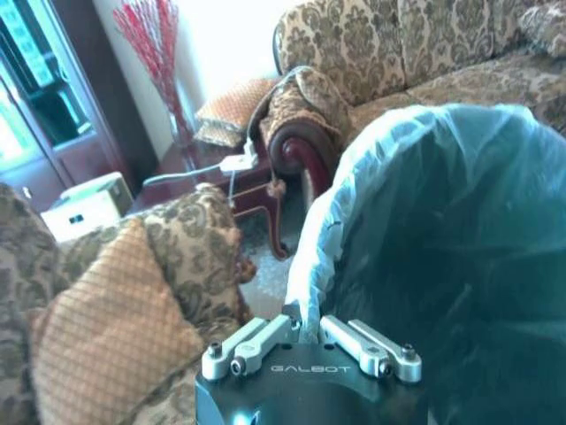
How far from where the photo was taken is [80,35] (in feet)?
5.69

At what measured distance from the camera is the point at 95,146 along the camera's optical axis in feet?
6.18

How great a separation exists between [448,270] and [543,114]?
1.41 m

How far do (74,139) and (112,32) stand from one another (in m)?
0.61

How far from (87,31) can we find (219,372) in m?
2.27

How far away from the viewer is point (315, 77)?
138.9 centimetres

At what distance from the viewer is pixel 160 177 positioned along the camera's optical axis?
5.736 feet

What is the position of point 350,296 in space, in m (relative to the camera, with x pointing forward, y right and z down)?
(0.228, 0.050, 0.048)

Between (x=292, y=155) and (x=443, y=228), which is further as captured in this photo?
(x=292, y=155)

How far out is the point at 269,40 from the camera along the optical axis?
199.6 cm

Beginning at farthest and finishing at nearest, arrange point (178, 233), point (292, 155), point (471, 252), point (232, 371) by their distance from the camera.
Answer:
point (292, 155), point (178, 233), point (471, 252), point (232, 371)

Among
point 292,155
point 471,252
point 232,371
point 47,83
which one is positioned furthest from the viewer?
point 47,83

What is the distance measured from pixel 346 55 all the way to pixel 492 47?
855mm

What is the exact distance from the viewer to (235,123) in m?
1.64

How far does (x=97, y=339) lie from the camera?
0.82 metres

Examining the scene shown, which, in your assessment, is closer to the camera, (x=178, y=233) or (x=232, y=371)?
(x=232, y=371)

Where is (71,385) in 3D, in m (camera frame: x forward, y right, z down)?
(0.779, -0.596, 0.350)

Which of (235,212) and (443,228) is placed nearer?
(443,228)

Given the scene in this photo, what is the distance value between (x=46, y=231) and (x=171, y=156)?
3.393 ft

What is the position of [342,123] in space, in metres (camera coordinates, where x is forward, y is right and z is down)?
(1.467, 0.279, -0.352)

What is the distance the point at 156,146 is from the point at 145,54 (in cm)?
57.9

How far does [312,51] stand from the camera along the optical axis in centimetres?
175.2

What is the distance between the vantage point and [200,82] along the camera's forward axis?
210.1 centimetres
